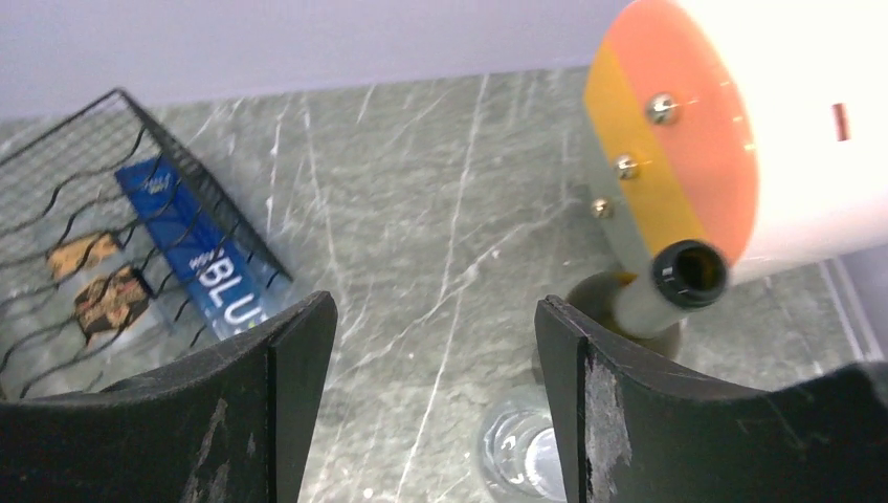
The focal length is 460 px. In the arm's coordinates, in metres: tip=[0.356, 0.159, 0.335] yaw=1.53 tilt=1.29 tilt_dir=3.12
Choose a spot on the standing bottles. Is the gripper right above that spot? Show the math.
Standing bottles: pixel (647, 305)
Going straight down, the gripper lands at: (468, 402)
Error right in the picture ≈ 0.090 m
Error up in the picture ≈ 0.017 m
Picture right, in the arm's axes = (cos(yaw), sin(yaw)) = (cos(1.53), sin(1.53)) = (0.041, 0.999)
Picture up, in the arm's axes = (-sin(yaw), cos(yaw)) = (-0.999, 0.041)
Move = error right × picture right + error up × picture up = 0.090 × (0.041, 0.999) + 0.017 × (-0.999, 0.041) = (-0.013, 0.091) m
Goal = tip + move = (0.356, 0.159) + (-0.013, 0.091) = (0.343, 0.250) m
Distance to move = √((-0.013)² + 0.091²) = 0.092 m
Lined up (within 0.02 m)? 0.092 ≥ 0.02, so no
